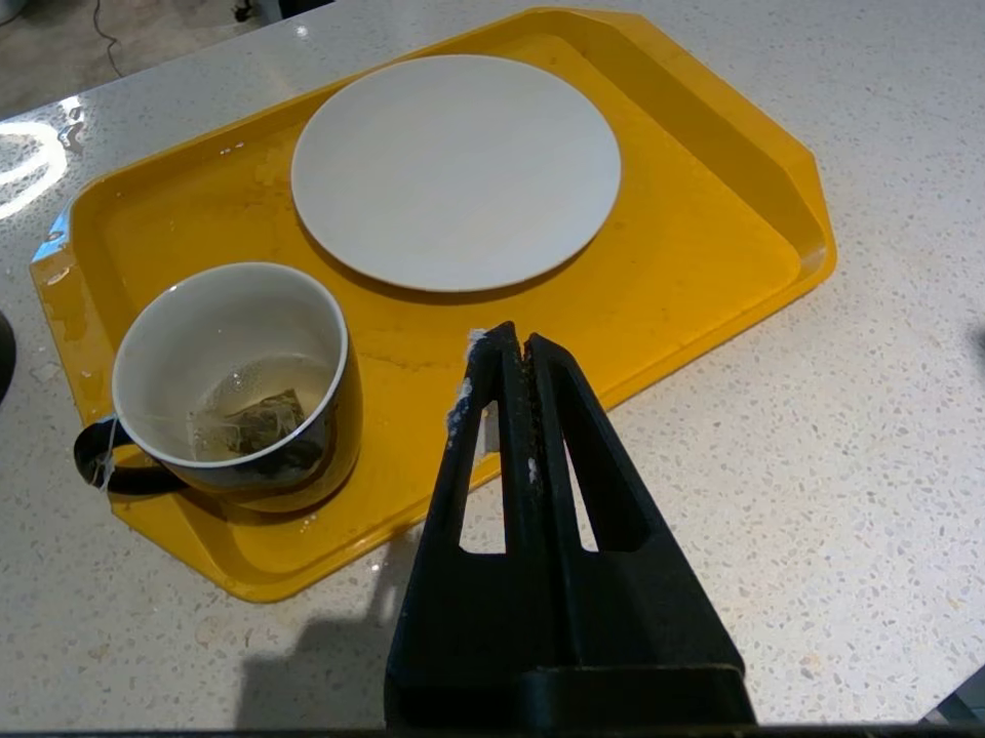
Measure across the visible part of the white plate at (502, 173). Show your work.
Physical size ≈ 20.4 cm
Edges: (289, 173), (622, 173)
Size in the image = 622 - 289 = 333 px
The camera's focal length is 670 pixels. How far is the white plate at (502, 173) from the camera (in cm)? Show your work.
Depth = focal length * physical size / size in the image = 670 * 20.4 / 333 = 41.0 cm
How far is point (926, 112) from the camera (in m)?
0.46
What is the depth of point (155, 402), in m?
0.28
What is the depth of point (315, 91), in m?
0.46
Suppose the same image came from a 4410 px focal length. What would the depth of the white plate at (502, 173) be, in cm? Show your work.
Depth = focal length * physical size / size in the image = 4410 * 20.4 / 333 = 270.2 cm
